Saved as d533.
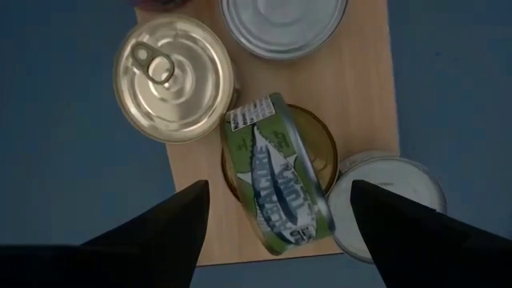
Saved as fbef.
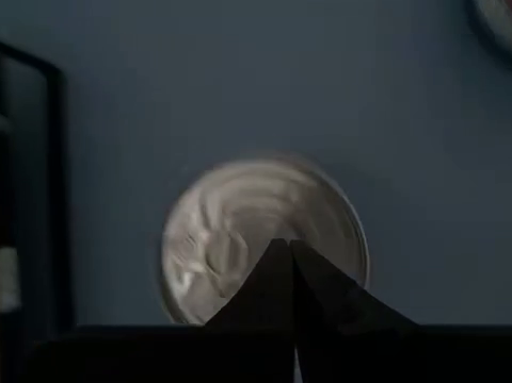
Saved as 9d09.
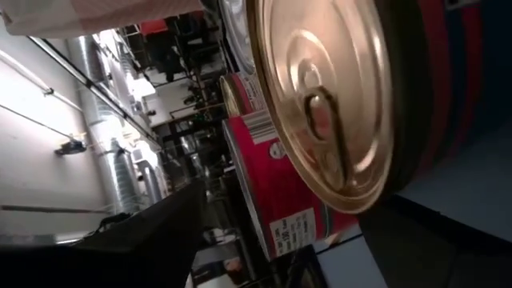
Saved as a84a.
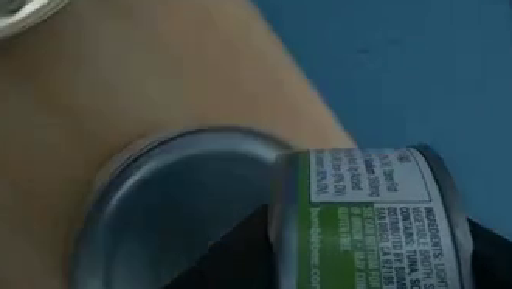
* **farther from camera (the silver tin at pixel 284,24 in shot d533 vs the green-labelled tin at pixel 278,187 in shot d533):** the silver tin
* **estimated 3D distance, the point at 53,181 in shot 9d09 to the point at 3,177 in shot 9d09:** 67.7 centimetres
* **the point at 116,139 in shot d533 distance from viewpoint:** 27.9 centimetres
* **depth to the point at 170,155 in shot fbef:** 17.5 centimetres
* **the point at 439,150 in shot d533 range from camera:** 24.3 centimetres
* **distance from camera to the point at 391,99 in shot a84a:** 26.1 centimetres
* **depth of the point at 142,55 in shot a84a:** 17.3 centimetres
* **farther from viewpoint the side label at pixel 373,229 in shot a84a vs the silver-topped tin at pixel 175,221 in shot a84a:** the silver-topped tin
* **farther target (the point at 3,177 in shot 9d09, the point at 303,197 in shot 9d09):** the point at 3,177 in shot 9d09
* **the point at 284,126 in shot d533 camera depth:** 11.4 centimetres
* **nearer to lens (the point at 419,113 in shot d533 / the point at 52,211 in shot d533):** the point at 419,113 in shot d533
